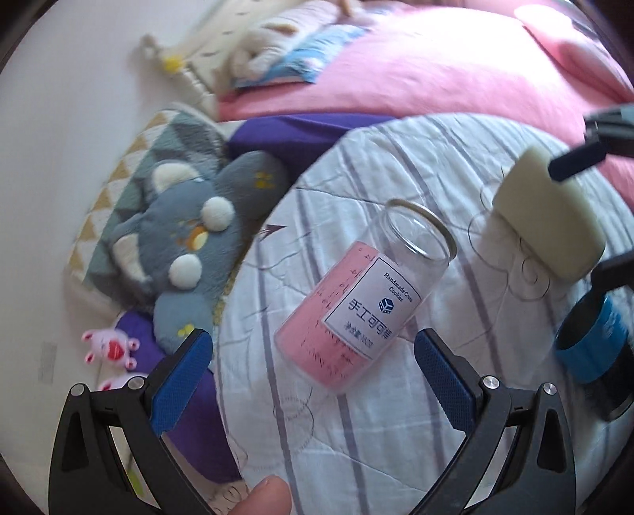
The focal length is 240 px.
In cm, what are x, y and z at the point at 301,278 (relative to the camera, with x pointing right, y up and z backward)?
(-0.9, -1.7, -23.1)

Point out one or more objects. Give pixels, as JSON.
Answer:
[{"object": "toppled clear cup", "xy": [367, 295]}]

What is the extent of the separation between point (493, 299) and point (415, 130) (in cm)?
21.1

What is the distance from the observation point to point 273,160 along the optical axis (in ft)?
2.06

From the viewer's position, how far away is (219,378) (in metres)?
0.22

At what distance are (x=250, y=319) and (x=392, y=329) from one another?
0.14 meters

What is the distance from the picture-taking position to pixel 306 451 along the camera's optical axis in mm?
162

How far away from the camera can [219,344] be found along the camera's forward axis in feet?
0.79

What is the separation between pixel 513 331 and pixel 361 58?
3.068ft

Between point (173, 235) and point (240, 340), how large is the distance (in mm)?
477

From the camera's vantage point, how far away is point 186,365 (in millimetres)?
81

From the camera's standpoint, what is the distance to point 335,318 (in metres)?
0.14

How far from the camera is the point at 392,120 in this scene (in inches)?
18.73

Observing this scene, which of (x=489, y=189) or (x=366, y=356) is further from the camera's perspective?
(x=489, y=189)

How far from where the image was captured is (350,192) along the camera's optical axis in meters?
0.25

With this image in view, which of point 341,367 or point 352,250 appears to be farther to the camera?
point 352,250

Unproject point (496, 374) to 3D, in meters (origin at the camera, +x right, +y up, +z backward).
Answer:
(0.142, -0.087, -0.132)

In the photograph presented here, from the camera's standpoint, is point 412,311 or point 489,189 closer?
point 412,311
